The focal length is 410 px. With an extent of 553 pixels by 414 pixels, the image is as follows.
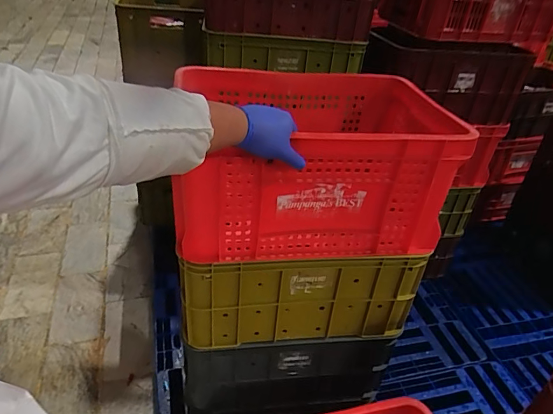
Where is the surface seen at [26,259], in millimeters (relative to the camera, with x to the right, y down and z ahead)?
(-1155, 245, 1887)

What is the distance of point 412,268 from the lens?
0.81 meters

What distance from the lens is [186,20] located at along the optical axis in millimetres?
1464

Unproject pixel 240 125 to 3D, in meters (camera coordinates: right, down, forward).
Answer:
(-0.046, -0.104, 0.520)

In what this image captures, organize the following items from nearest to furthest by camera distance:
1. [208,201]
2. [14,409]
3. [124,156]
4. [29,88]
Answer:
[14,409] < [29,88] < [124,156] < [208,201]

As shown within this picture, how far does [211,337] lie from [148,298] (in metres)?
1.03

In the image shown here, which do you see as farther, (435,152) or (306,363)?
(306,363)

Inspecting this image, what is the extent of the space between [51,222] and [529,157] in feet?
8.36

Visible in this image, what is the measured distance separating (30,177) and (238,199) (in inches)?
14.97

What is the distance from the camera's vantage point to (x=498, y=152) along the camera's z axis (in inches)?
84.18

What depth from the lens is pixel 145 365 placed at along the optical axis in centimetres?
150.9

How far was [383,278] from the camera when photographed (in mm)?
819

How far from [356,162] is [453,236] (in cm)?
123.5

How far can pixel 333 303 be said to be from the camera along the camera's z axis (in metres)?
0.85

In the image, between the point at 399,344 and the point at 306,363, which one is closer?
the point at 306,363

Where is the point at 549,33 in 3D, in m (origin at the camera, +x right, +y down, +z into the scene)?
(1.032, -0.656, 1.525)

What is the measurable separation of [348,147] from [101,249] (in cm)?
171.8

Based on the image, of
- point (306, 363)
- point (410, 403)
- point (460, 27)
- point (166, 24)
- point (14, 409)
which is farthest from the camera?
point (166, 24)

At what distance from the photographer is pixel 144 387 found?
144.6 centimetres

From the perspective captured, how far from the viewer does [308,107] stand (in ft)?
3.12

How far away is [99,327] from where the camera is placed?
1.65 m

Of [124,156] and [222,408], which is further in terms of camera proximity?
[222,408]
